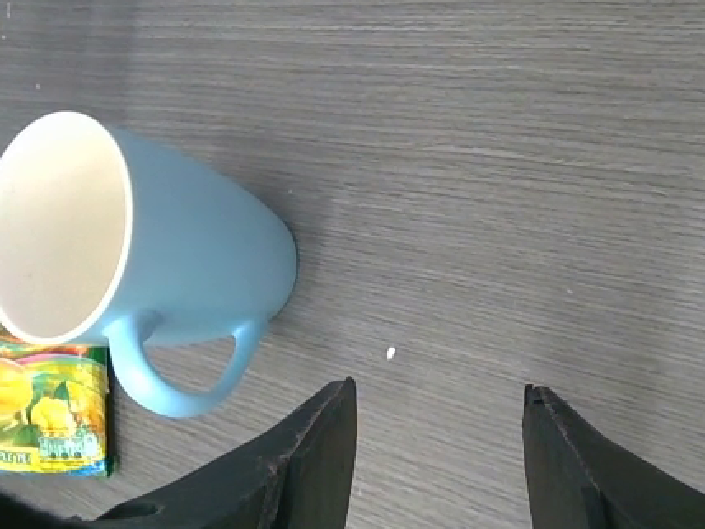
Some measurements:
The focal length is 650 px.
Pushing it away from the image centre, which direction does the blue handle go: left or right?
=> left
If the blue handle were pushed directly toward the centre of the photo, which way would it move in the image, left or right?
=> right
